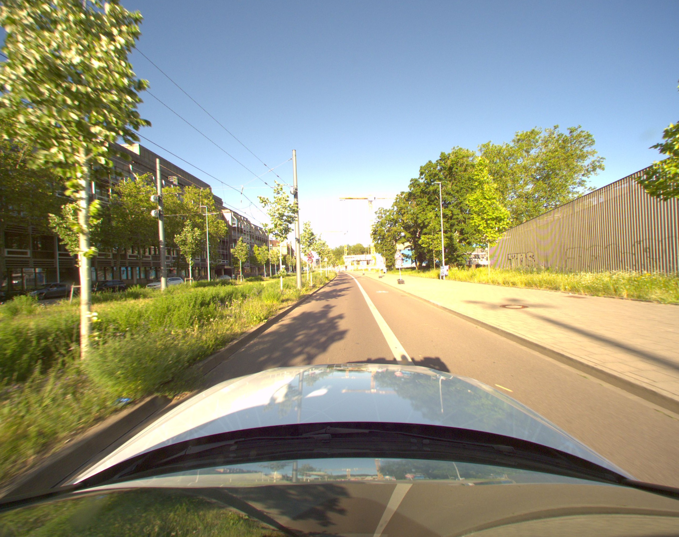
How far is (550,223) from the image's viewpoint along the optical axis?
2136 cm

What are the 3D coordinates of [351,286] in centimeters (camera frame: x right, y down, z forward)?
(58, 165, 2143)

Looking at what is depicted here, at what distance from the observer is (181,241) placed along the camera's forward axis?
23.3 metres

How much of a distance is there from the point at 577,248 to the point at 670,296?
1355 centimetres

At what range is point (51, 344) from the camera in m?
3.94

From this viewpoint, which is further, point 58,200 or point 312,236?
point 58,200

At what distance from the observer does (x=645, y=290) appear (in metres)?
8.09

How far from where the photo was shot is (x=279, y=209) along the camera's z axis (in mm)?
12785

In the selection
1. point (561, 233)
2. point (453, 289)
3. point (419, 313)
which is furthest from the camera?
point (561, 233)

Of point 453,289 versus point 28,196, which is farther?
point 28,196

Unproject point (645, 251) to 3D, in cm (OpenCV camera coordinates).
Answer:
(1671, -85, 1410)

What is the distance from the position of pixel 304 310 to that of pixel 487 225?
15639 millimetres

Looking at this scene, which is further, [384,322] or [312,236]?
[312,236]

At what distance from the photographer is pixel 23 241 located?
105 feet

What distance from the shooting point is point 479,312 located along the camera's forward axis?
7.66 meters

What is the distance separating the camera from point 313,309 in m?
9.80

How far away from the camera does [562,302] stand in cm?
819

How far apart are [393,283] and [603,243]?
14228mm

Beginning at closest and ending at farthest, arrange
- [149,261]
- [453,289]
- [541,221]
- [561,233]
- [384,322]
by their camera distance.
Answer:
[384,322]
[453,289]
[561,233]
[541,221]
[149,261]

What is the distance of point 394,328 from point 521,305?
4754 millimetres

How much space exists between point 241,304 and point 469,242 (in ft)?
109

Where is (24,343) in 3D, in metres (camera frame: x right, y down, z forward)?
(-4.26, 1.00, 3.38)

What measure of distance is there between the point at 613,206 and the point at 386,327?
18893mm
